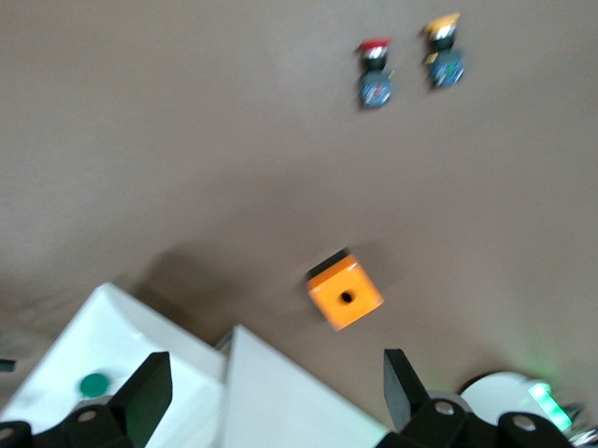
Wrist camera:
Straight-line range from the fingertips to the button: 43.3 centimeters.
